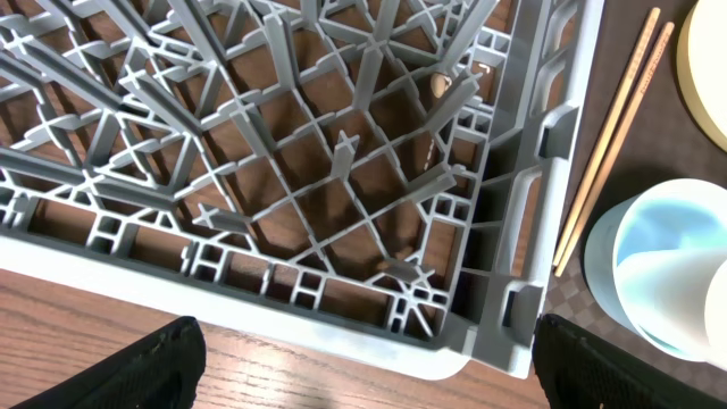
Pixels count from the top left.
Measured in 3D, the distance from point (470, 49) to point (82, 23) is 28.6 centimeters.
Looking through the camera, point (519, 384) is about 26.9 centimeters away.
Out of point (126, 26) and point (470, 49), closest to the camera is point (126, 26).
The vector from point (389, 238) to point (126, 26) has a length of 22.6 centimeters.
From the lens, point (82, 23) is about 26.3 centimeters away.
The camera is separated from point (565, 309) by 27.6 centimeters.
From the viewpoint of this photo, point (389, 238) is 27.1 centimeters away.
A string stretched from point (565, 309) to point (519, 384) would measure 6.5 centimeters.
